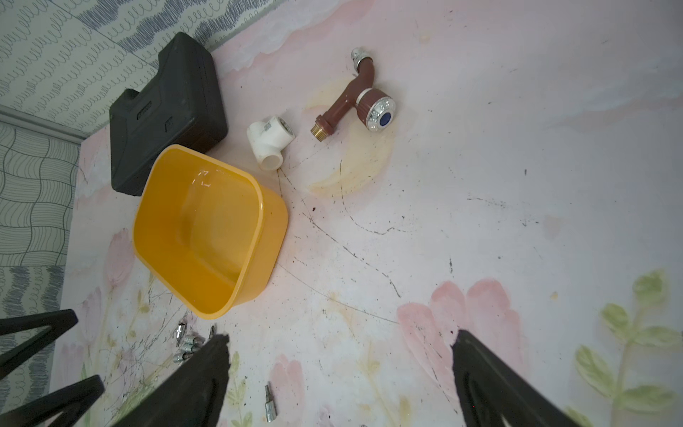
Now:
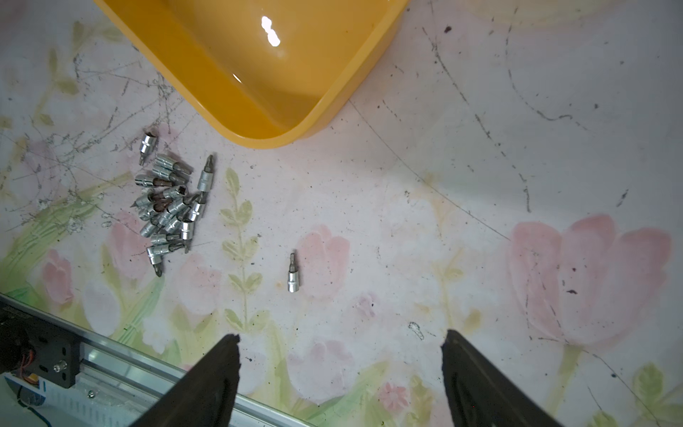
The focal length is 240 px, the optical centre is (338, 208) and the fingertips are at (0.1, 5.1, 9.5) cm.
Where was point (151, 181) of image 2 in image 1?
[181, 357]
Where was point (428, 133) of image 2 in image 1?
[323, 267]
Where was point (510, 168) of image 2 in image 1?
[375, 271]
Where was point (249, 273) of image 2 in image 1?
[244, 414]
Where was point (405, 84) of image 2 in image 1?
[302, 243]
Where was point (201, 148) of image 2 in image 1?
[208, 323]
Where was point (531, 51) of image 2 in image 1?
[357, 203]
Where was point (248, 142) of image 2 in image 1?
[209, 316]
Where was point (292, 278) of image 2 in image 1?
[268, 408]
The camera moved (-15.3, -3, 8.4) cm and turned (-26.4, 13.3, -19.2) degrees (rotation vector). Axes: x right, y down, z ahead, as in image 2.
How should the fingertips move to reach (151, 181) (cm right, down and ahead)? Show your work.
Same point in image 1: (181, 357)
Lens distortion: small
Corrected for the turn = (181, 357) rotated by (26.4, -13.3, 19.2) degrees = (86, 177)
Shift in x = 86 - 151 = -65 px
Pixels from centre = 86 - 338 = -252 px
Depth = (focal length × move right - pixels from centre × move ahead) / shift = (240 × (-15.3) - (-252) × 8.4) / (-65) = (-3672 - (-2116.8)) / (-65) = -1555.2 / (-65) = 23.9 cm
Right of the camera ≈ -18.8 cm
Down from the camera ≈ -2.5 cm
From the fingertips = (right, down, depth) - fingertips = (-18.8, -2.5, 23.9) - (0.1, 5.1, 9.5) = (-18.9, -7.6, 14.4) cm
Between the fingers? no
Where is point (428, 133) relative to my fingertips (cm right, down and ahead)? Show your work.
Same point in image 1: (323, 267)
Lens distortion: small
Corrected for the turn = (323, 267) rotated by (26.4, -13.3, 19.2) degrees = (265, 137)
Shift in x = 265 - 428 = -163 px
Pixels from centre = 265 - 338 = -73 px
Depth = (focal length × move right - pixels from centre × move ahead) / shift = (240 × (-15.3) - (-73) × 8.4) / (-163) = (-3672 - (-613.2)) / (-163) = -3058.8 / (-163) = 18.8 cm
Right of the camera ≈ 7.1 cm
Down from the camera ≈ -5.5 cm
From the fingertips = (right, down, depth) - fingertips = (7.1, -5.5, 18.8) - (0.1, 5.1, 9.5) = (7.0, -10.6, 9.3) cm
Between the fingers? no
